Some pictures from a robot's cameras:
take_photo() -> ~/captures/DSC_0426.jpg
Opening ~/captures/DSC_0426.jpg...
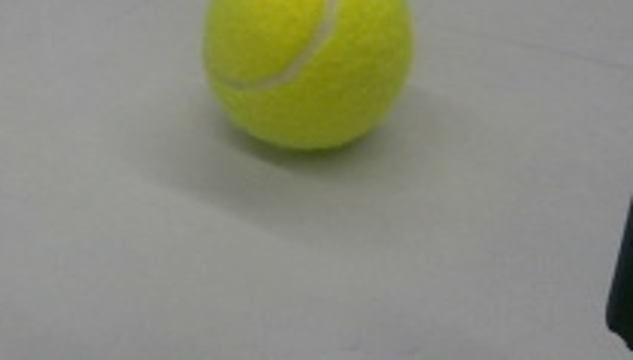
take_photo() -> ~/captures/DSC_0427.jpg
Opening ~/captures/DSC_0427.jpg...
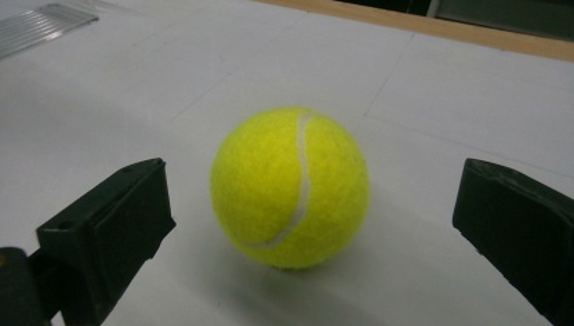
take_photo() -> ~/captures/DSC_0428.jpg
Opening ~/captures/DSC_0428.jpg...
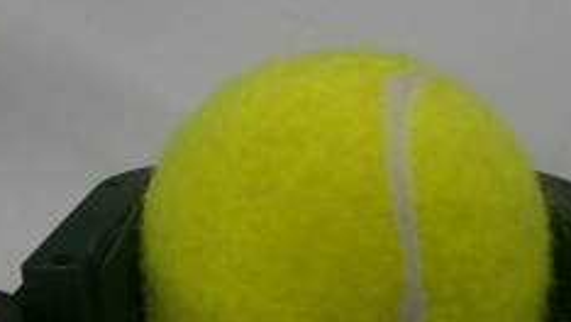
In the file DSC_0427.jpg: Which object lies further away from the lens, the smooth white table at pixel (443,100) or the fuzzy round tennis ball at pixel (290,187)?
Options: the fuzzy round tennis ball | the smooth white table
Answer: the smooth white table
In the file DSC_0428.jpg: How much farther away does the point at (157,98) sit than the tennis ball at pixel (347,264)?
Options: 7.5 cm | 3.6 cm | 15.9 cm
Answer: 15.9 cm
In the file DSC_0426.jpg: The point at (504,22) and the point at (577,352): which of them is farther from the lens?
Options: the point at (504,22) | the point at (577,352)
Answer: the point at (504,22)
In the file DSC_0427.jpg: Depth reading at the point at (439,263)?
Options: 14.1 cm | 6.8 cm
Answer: 14.1 cm
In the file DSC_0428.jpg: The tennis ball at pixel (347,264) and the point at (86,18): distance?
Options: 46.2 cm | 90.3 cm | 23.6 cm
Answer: 23.6 cm
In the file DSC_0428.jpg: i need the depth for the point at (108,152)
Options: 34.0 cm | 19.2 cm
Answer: 19.2 cm
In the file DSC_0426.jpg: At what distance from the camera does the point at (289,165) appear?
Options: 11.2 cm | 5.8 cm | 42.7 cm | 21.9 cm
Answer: 21.9 cm
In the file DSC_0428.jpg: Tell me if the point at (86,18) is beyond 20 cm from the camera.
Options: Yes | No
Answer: Yes
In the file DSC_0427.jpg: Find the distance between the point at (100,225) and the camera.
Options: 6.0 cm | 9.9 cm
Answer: 6.0 cm
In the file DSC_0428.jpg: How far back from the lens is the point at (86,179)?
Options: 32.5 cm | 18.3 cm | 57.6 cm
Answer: 18.3 cm
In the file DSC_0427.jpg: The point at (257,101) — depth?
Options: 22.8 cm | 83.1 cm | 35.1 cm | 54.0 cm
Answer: 22.8 cm
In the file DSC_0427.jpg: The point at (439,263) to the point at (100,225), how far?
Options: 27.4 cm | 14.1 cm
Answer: 14.1 cm
